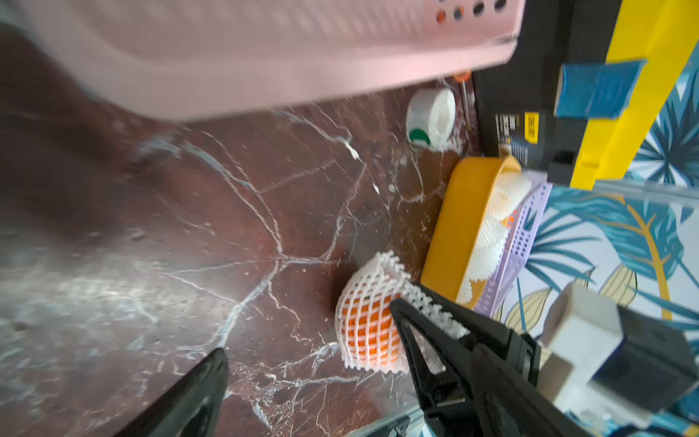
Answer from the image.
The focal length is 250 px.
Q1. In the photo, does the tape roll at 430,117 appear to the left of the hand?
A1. No.

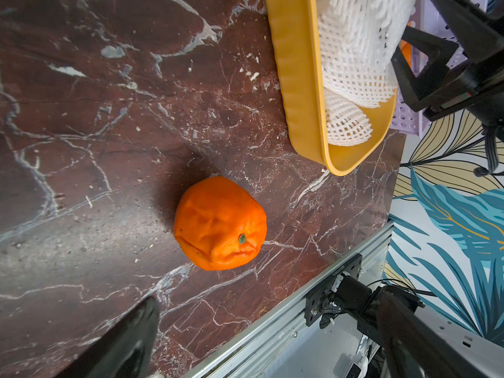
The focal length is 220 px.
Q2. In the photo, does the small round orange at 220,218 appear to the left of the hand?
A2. Yes.

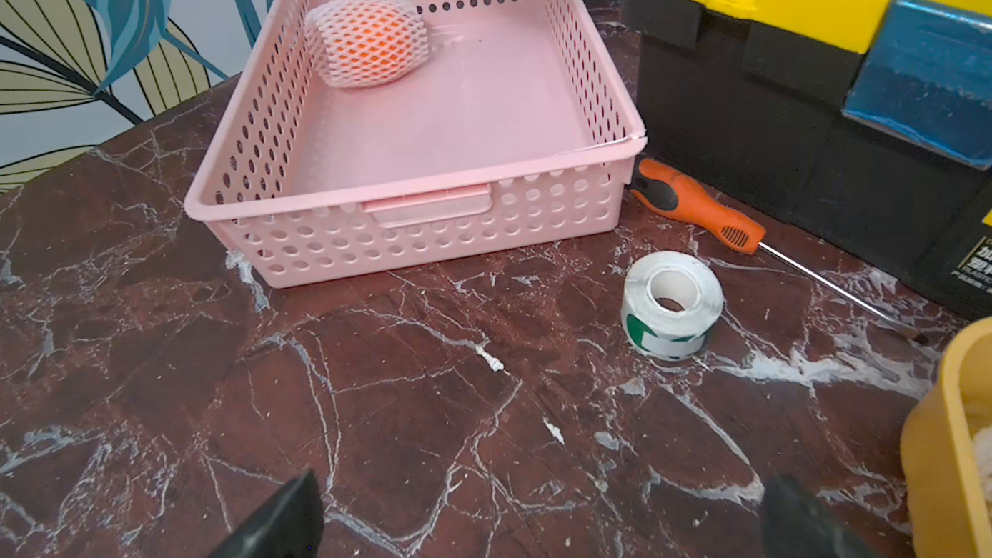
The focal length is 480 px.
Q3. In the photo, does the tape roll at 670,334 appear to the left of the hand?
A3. No.

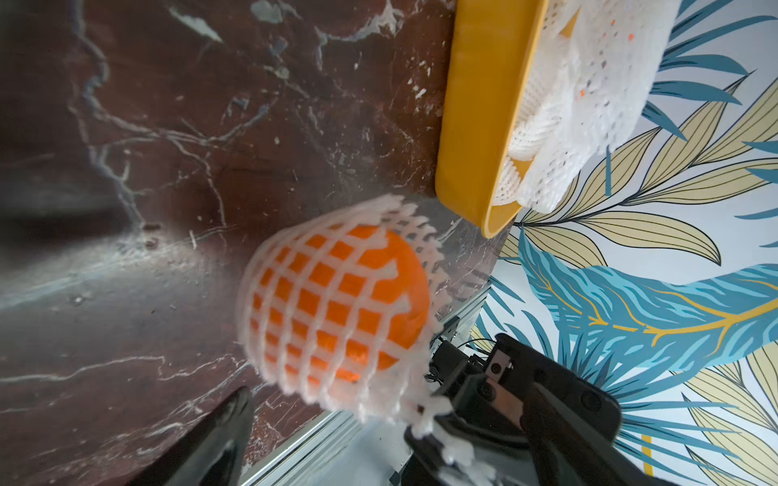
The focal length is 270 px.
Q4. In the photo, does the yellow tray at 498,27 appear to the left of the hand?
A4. No.

